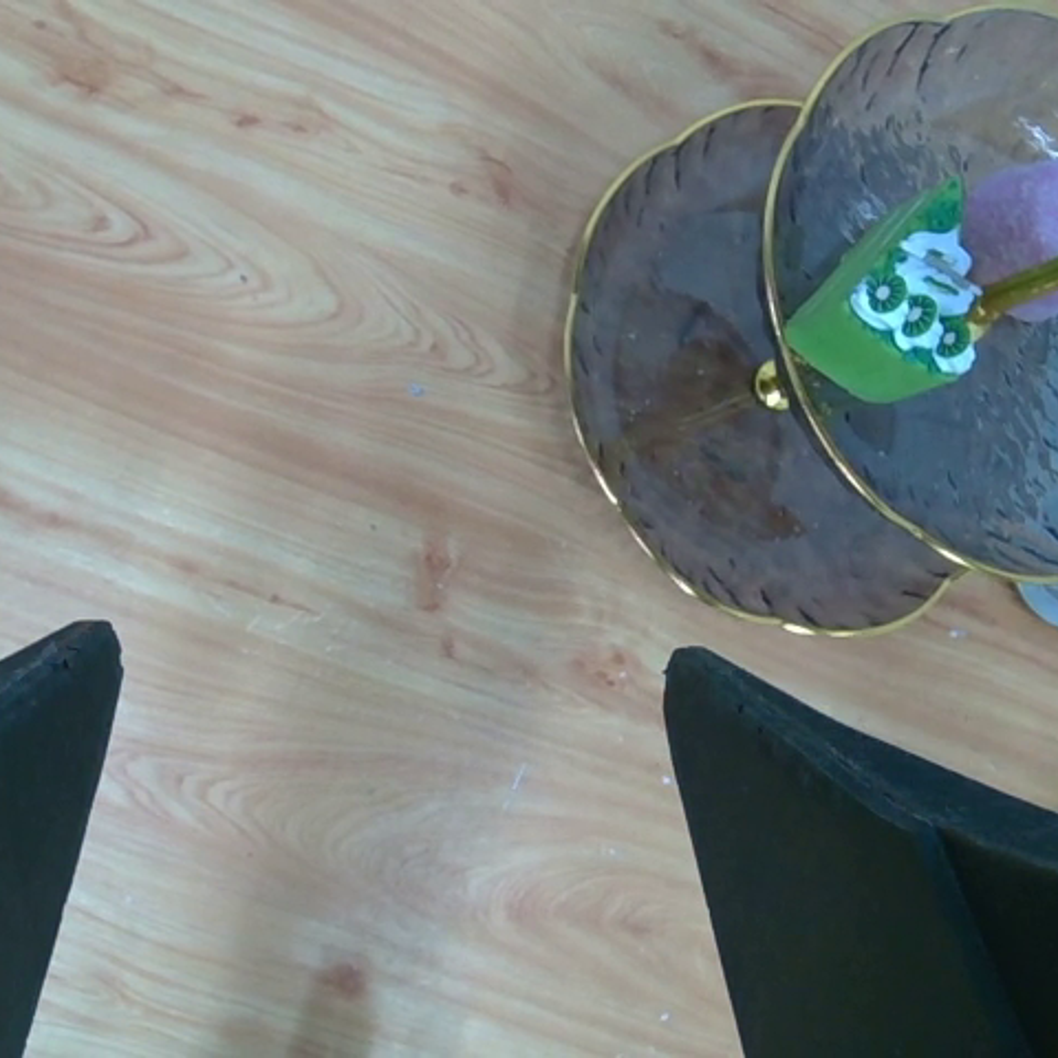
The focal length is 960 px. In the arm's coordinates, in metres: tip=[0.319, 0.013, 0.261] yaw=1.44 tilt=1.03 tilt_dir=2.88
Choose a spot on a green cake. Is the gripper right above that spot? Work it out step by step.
Green cake: pixel (880, 331)
Spot straight below the gripper: (266, 663)
Gap right in the image ≈ 0.174 m
Gap up in the image ≈ 0.105 m
Image right, in the arm's axes = (cos(yaw), sin(yaw)) = (cos(1.44), sin(1.44)) = (0.130, 0.991)
Image up, in the arm's axes = (-sin(yaw), cos(yaw)) = (-0.991, 0.130)
Move = gap right × image right + gap up × image up = 0.174 × (0.130, 0.991) + 0.105 × (-0.991, 0.130) = (-0.081, 0.186) m
Target = tip + move = (0.319, 0.013) + (-0.081, 0.186) = (0.238, 0.199) m
Distance to move = √((-0.081)² + 0.186²) = 0.203 m
Lined up (within 0.02 m)? 0.203 ≥ 0.02, so no
